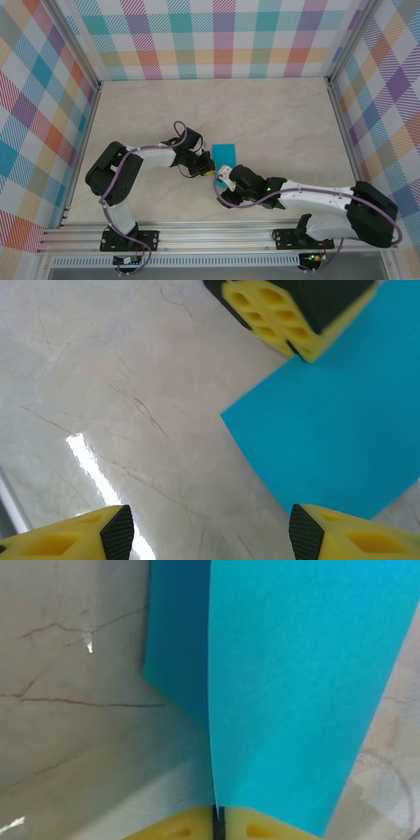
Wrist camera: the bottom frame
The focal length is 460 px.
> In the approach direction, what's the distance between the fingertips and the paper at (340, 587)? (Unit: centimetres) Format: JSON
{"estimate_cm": 3.9}
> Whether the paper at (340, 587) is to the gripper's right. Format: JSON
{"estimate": true}
